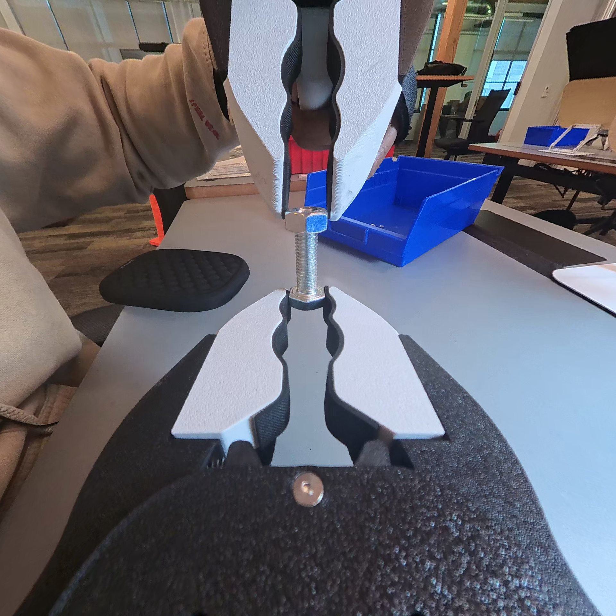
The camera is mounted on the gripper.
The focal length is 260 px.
Looking through the camera, the silver threaded bolt at x=307, y=256 is about 0.112 meters away.
Seen from the camera, the small silver hex nut at x=305, y=295 lies at a depth of 0.120 meters.
From the silver threaded bolt at x=307, y=256 to the small silver hex nut at x=305, y=295 it is 0.018 meters.
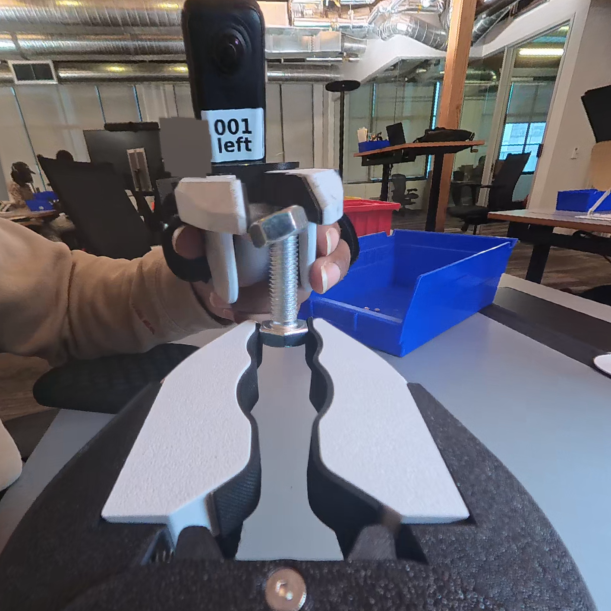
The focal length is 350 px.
Looking through the camera, the blue bin at x=454, y=291 is about 0.457 meters away.
Seen from the camera, the pale grey table at x=543, y=448 lies at a depth of 0.270 meters.
From the blue bin at x=454, y=291 to the pale grey table at x=543, y=448 it is 0.225 meters.
